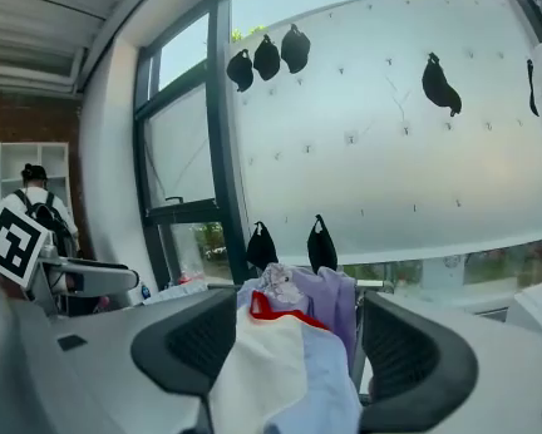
- I'm checking: the surface at x=420, y=213 further than 30 centimeters from the camera? (yes/no)
- yes
- What's the range from the camera to the surface at x=452, y=187 in cm? Use a full sentence.
- From where the picture was taken, the surface at x=452, y=187 is about 52 centimeters away.
- does the surface at x=427, y=109 sit further than 30 centimeters away from the lens
(yes/no)
- yes
- In three-dimensional space, how far apart are the surface at x=415, y=187 and the surface at x=420, y=213 in cm? Use a full sentence.
- A string stretched from the surface at x=415, y=187 to the surface at x=420, y=213 would measure 11 centimeters.
- Ranking the surface at x=415, y=187 and the surface at x=286, y=31 by distance from the camera, which comes out farther? Use a full sentence.
- Of the pair the surface at x=415, y=187 and the surface at x=286, y=31, the one farther out is the surface at x=286, y=31.
- How far into the scene is the surface at x=133, y=127, counting from the camera in cm? Use a full sentence.
- The surface at x=133, y=127 appears at a camera distance of 128 centimeters.
- What is the depth value of the surface at x=305, y=89 in cm? Use a full sentence.
- Along the camera's viewing axis, the surface at x=305, y=89 is 72 centimeters out.
